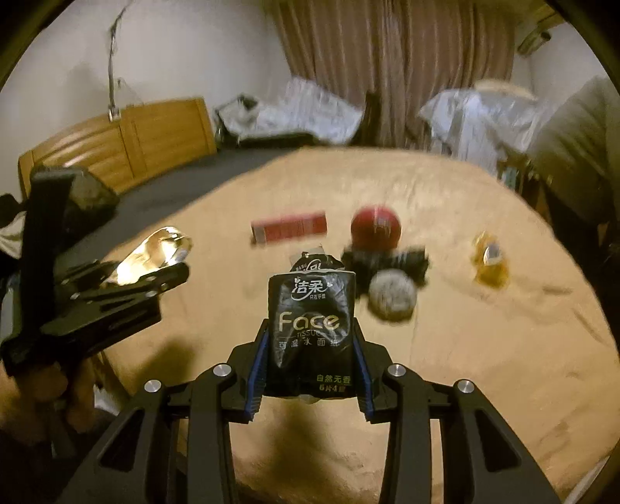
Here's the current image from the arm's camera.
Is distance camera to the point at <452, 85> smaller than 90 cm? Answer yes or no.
No.
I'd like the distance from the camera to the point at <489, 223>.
About 0.450 m from the camera.
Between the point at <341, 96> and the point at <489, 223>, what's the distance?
Close to 2.509 m.
